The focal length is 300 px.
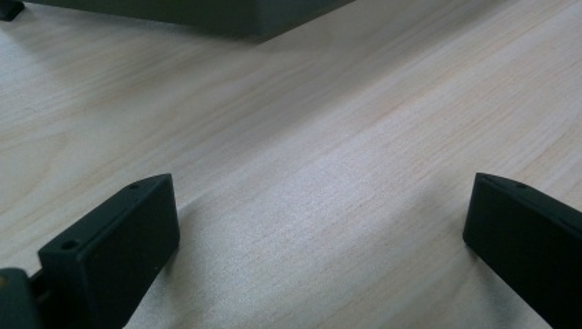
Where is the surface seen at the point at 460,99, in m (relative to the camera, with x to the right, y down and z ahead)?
(0.090, -0.035, 0.158)

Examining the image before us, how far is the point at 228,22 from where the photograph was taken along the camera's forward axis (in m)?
0.173

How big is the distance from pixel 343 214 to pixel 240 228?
0.044 m

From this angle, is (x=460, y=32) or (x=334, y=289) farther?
(x=460, y=32)

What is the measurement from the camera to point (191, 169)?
140 millimetres

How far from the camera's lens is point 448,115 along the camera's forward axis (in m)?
0.153

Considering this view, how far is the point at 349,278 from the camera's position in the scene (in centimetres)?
11.6

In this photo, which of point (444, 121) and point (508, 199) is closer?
point (508, 199)

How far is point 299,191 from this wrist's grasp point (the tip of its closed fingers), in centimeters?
2.2

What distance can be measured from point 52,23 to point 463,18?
28.2cm

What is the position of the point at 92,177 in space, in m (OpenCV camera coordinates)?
(-0.096, 0.006, 0.143)

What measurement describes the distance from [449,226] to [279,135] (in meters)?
0.086

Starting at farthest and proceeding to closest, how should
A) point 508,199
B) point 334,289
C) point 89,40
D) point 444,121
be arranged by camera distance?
point 89,40 → point 444,121 → point 334,289 → point 508,199

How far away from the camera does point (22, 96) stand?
0.570 ft

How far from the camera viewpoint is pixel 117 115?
0.163 meters

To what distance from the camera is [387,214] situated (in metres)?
0.128

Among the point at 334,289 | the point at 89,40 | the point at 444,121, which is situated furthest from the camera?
the point at 89,40

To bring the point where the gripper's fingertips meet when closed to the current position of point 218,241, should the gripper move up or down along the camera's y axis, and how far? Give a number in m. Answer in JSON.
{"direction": "down", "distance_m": 0.025}

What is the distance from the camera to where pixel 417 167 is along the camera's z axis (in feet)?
0.457

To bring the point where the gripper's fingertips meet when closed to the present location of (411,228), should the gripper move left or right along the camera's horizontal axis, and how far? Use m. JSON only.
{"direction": "right", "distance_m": 0.041}

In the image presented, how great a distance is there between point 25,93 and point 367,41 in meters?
0.207

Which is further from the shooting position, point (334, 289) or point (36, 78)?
point (36, 78)

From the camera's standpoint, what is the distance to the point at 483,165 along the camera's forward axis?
0.139m

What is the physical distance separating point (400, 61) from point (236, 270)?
0.145 metres

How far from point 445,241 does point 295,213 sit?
0.206ft

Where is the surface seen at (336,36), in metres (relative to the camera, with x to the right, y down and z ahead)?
(0.029, -0.081, 0.188)

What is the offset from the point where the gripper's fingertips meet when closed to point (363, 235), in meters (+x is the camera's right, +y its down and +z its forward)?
(0.020, 0.022, 0.010)
